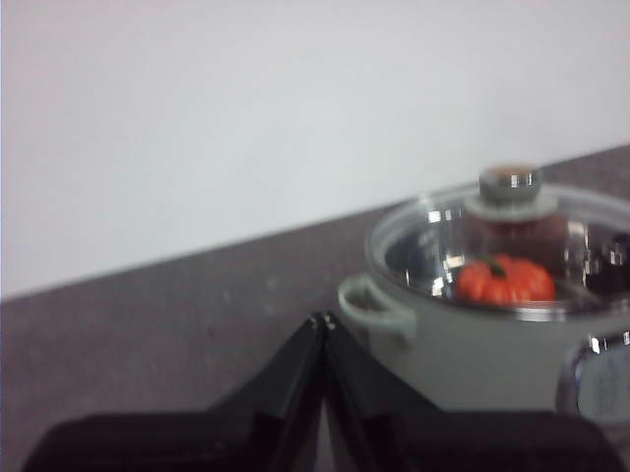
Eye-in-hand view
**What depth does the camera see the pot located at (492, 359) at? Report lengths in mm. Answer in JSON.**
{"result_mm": 289}

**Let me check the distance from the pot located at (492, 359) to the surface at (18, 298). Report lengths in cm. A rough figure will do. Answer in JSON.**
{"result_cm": 74}

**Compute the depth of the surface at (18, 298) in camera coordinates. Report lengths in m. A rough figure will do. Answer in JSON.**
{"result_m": 0.72}

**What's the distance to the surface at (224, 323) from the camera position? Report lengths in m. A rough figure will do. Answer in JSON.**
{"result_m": 0.57}

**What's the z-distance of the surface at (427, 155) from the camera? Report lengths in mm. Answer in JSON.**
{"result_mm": 919}

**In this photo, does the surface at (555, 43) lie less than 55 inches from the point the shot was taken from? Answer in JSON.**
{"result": true}

